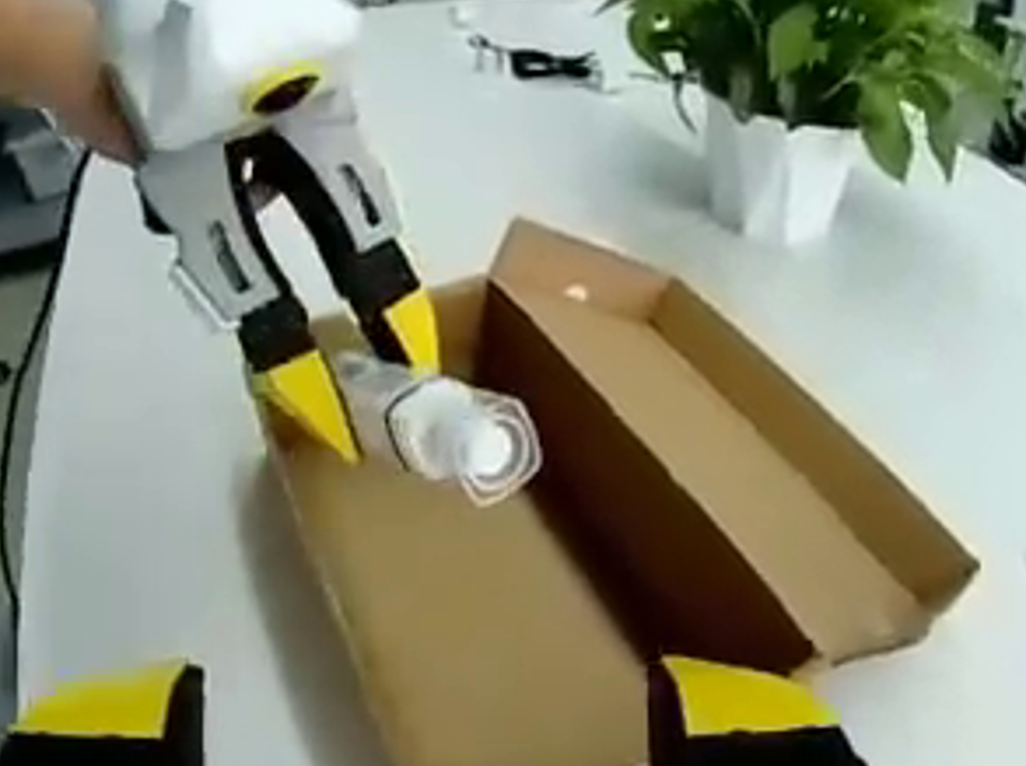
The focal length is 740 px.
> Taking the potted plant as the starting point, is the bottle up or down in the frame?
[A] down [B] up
A
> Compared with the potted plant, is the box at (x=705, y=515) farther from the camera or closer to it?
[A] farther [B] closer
B
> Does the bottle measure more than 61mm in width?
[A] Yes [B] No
B
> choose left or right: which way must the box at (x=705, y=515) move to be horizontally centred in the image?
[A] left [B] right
A
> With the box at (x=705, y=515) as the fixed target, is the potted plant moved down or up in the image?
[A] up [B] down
B
